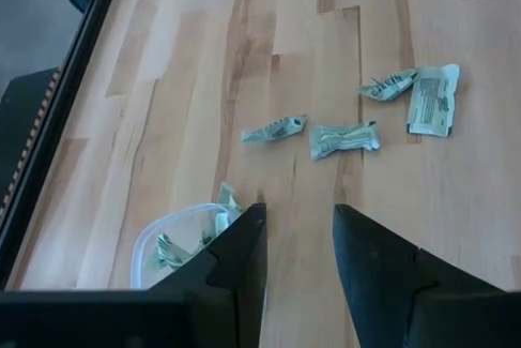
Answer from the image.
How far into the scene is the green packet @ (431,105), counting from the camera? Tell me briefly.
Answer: Looking through the camera, the green packet @ (431,105) is about 263 mm away.
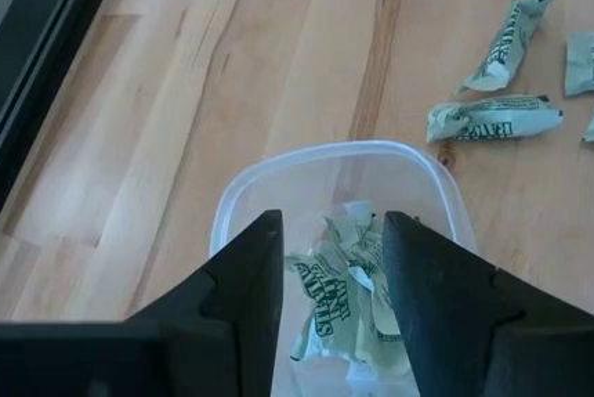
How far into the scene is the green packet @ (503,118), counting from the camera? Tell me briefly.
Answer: Looking through the camera, the green packet @ (503,118) is about 184 mm away.
